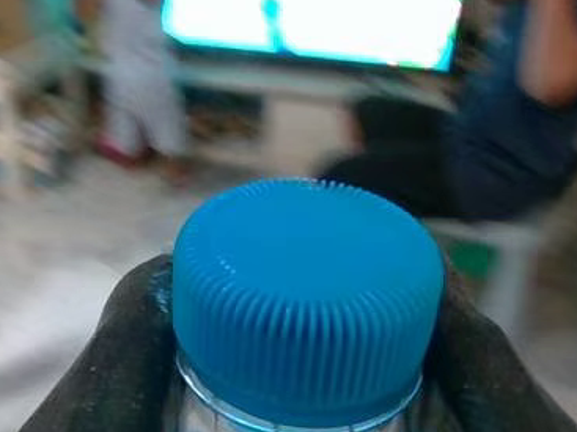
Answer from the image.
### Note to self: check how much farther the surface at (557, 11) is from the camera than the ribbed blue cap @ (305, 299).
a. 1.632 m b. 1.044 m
b. 1.044 m

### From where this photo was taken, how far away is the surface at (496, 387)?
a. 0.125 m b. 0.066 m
b. 0.066 m

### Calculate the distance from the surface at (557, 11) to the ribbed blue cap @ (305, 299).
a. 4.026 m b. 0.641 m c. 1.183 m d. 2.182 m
c. 1.183 m

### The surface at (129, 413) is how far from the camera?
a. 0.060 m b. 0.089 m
a. 0.060 m

